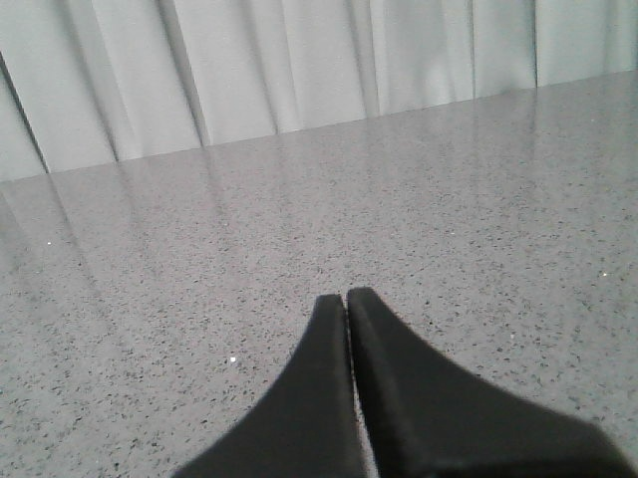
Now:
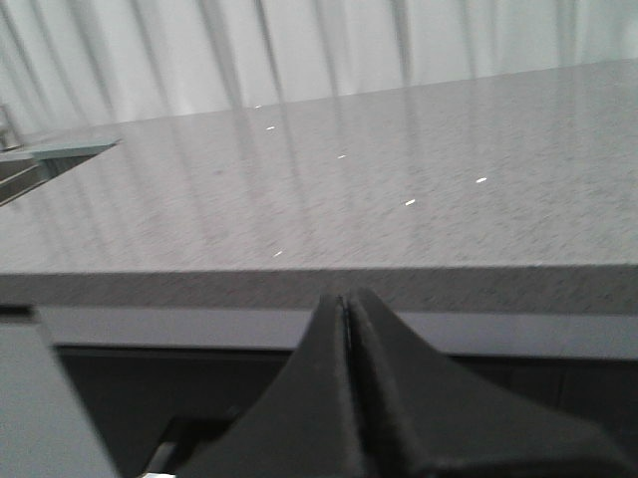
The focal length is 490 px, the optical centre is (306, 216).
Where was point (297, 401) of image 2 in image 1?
on the gripper
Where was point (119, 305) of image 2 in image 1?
out of view
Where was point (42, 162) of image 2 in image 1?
out of view
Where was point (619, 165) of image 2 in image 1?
[415, 288]
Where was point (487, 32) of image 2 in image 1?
[281, 82]
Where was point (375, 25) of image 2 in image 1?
[146, 77]
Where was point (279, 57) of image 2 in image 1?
[28, 119]
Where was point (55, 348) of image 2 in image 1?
out of view
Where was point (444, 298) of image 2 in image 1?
out of view
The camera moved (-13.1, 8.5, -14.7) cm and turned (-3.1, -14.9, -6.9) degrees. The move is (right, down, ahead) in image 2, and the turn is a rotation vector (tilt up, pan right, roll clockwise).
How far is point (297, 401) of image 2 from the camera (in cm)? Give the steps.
Same point in image 1: it moves with the camera, so can't triangulate
Depth ≈ 6.8 cm
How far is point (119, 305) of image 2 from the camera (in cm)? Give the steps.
Same point in image 1: out of view, so can't triangulate
Depth ≈ 43.6 cm
